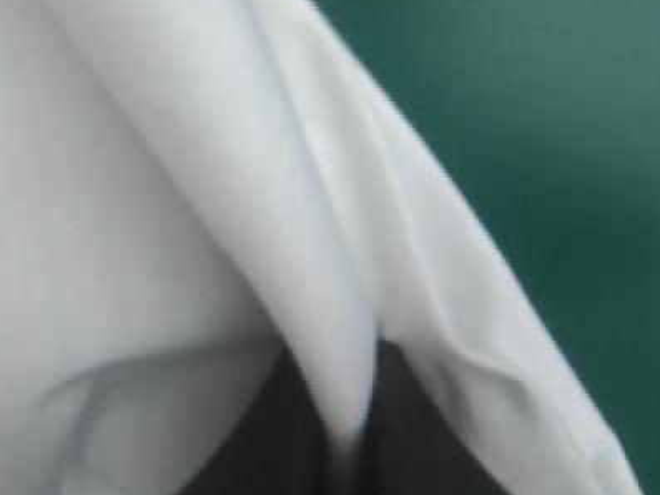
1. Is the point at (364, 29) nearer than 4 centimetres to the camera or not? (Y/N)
N
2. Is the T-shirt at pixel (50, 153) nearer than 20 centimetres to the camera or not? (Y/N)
Y
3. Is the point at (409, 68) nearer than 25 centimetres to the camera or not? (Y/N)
Y
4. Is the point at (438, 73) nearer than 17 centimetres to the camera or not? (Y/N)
Y
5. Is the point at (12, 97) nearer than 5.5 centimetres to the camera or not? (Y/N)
N
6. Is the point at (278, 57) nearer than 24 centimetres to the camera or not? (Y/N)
Y
